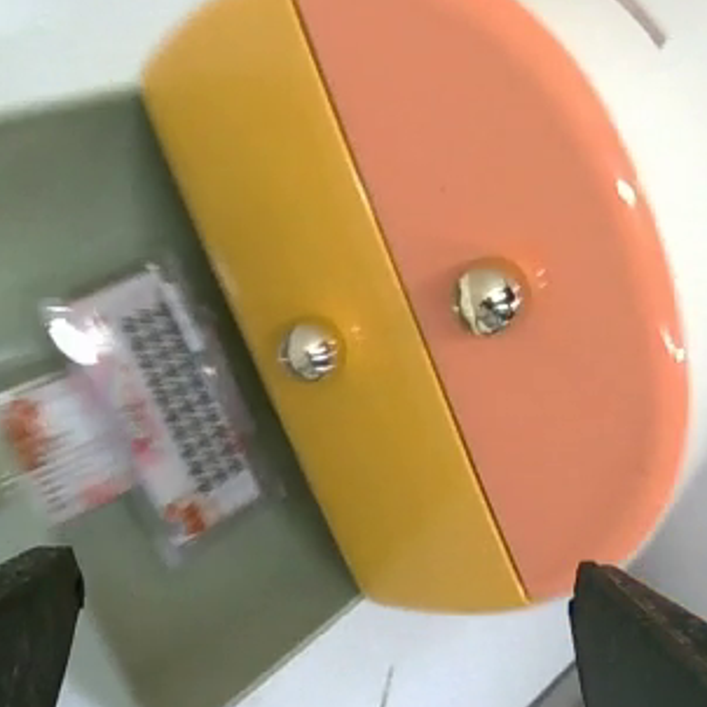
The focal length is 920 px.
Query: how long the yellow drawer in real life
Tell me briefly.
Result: Approximately 220mm.
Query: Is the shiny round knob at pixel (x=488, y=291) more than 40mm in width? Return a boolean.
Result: False
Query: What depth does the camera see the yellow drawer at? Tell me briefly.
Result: 291mm from the camera.
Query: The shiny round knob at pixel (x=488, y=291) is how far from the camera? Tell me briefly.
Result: 264mm, roughly.
